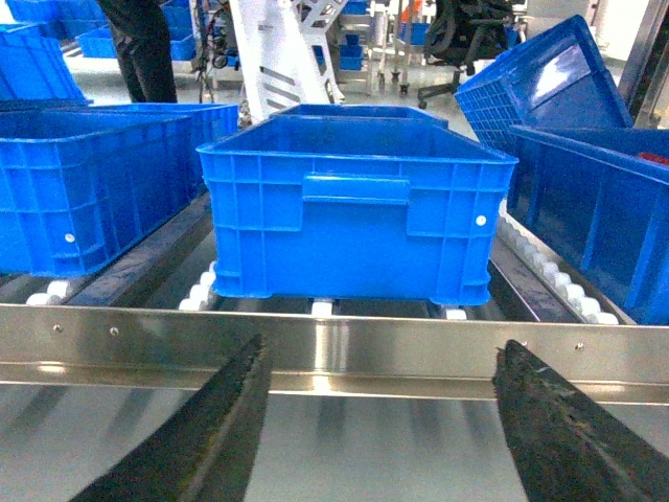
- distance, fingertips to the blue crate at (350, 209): 32.8 cm
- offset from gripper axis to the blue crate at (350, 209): 0.5 cm to the left, then 9.8 cm down
